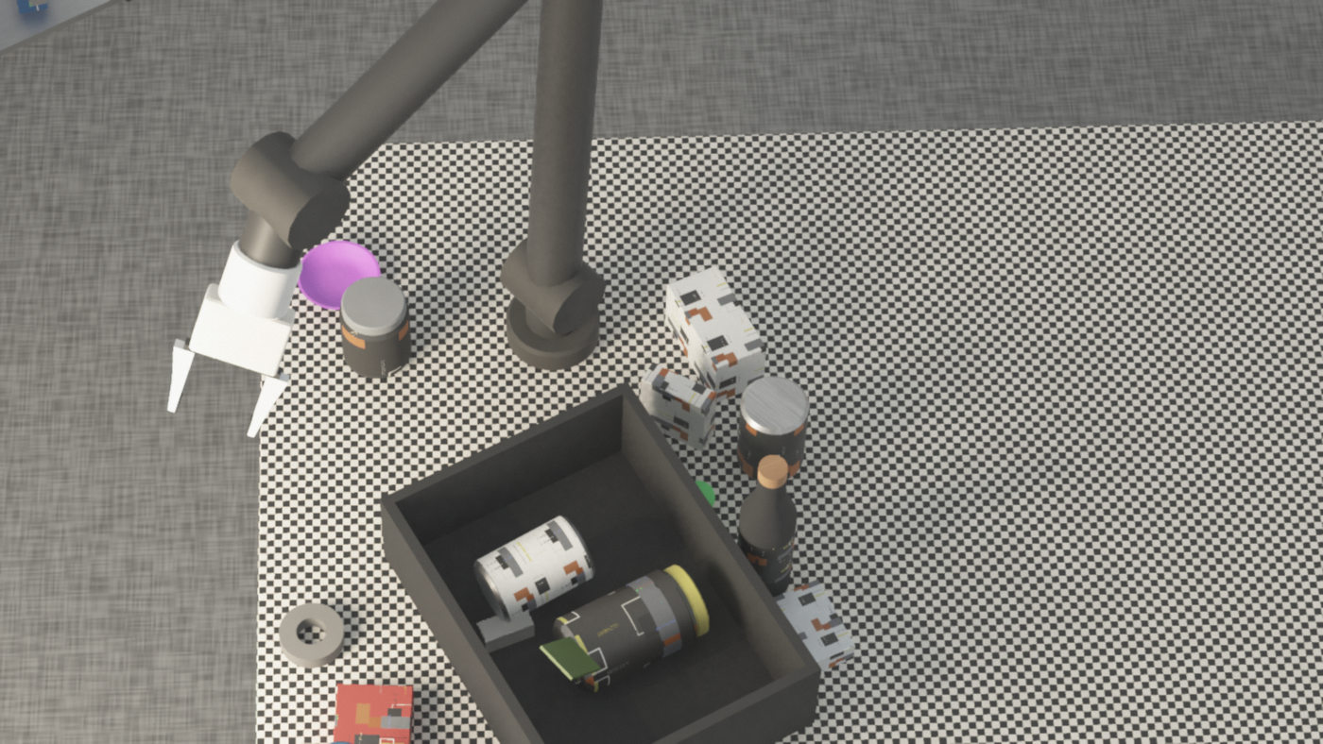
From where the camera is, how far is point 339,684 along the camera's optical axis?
372.1cm

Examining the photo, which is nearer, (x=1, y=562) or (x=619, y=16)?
(x=1, y=562)

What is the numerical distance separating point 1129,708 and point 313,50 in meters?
1.99

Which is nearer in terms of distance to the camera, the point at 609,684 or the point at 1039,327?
the point at 609,684

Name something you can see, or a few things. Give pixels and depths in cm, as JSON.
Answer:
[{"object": "box", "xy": [714, 333], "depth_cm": 391.4}, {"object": "jar", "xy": [636, 625], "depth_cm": 370.3}]

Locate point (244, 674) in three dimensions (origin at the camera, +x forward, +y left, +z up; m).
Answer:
(4.700, 0.551, -0.400)

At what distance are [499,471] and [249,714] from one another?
3.283 ft

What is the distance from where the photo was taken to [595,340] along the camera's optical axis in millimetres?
3973

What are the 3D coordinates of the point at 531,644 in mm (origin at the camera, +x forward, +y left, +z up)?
(3781, 138, -290)

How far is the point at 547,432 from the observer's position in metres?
3.79

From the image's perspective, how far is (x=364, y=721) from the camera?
12.133ft

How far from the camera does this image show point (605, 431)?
12.665ft

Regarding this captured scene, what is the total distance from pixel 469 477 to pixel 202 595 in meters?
1.08

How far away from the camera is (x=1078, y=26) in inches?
209.45

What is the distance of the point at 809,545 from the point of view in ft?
12.66

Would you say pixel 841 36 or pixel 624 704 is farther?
pixel 841 36

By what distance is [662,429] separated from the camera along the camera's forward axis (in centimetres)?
392.3

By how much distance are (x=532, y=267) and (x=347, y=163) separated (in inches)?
18.56
